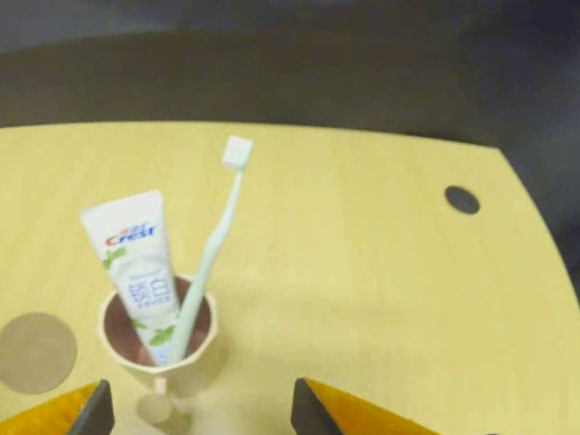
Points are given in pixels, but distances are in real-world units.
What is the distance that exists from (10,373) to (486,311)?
48.3 cm

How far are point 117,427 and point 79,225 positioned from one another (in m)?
0.259

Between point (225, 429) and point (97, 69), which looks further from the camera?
point (97, 69)

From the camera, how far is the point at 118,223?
0.202 meters

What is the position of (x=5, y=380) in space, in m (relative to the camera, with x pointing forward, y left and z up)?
(0.227, 0.248, -0.172)

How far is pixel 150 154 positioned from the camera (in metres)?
0.474

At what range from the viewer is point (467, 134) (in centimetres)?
53.6

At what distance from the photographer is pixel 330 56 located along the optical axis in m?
0.432

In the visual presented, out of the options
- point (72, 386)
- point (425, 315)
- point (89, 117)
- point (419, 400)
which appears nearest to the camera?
point (72, 386)

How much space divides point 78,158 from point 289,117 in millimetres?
316

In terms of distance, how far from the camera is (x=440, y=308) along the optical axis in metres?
0.347

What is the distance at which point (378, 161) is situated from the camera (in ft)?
1.677

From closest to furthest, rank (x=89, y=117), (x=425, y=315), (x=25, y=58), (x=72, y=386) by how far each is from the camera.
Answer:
(x=72, y=386)
(x=425, y=315)
(x=25, y=58)
(x=89, y=117)

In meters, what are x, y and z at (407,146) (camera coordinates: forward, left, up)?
(0.546, -0.187, 0.123)

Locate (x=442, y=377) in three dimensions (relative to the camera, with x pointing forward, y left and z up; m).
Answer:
(0.293, -0.151, -0.162)

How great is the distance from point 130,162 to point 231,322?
0.949ft

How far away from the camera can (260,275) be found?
1.170 ft

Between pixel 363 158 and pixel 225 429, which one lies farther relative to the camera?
pixel 363 158

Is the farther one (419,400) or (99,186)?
(99,186)

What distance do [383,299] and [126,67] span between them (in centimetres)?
46.1

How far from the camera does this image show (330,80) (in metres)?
0.468

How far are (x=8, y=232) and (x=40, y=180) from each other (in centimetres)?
10.6

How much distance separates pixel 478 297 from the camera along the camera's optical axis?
36.1 cm
